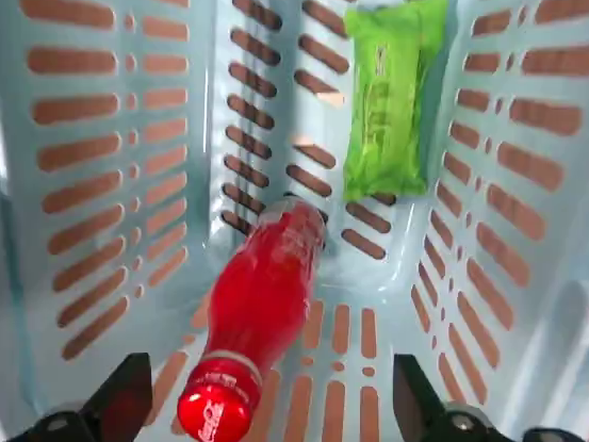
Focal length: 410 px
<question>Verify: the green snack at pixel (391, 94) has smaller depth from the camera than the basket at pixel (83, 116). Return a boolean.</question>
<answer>False</answer>
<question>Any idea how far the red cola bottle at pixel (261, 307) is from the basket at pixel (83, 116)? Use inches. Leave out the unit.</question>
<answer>4.6</answer>
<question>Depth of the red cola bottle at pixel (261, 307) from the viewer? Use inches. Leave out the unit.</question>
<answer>6.9</answer>
